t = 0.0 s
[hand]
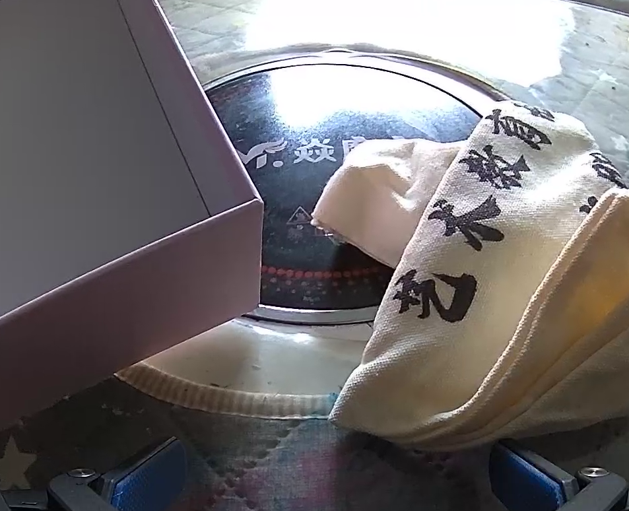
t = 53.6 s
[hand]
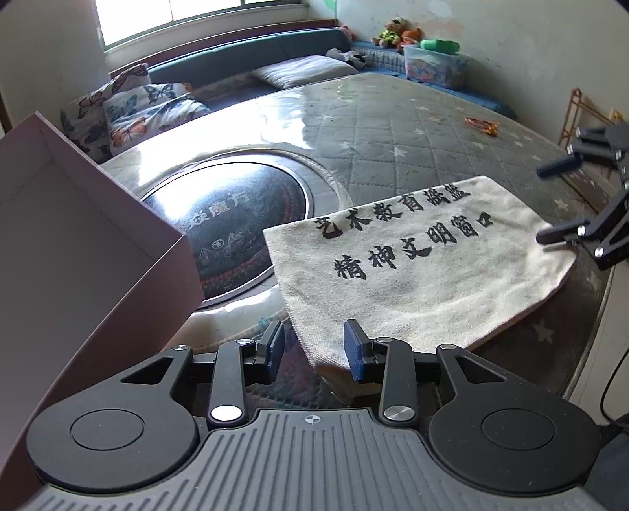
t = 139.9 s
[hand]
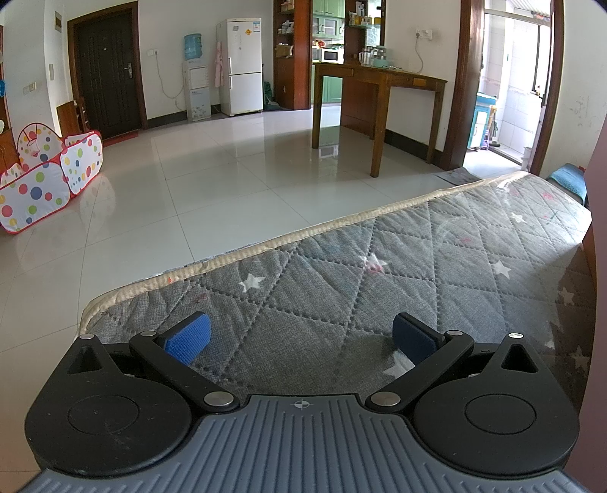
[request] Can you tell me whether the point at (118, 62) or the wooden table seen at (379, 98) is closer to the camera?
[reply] wooden table seen at (379, 98)
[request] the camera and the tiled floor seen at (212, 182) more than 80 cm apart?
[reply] yes
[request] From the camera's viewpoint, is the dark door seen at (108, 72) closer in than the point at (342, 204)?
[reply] no
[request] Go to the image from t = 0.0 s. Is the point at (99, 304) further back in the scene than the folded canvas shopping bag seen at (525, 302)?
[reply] no
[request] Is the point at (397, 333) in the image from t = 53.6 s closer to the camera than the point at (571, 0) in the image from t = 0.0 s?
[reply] yes
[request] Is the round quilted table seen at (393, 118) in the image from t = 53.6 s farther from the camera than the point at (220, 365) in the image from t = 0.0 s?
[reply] yes
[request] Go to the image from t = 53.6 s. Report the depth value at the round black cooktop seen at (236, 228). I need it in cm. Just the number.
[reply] 27.0
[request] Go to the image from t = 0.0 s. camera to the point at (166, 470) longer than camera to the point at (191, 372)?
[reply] no
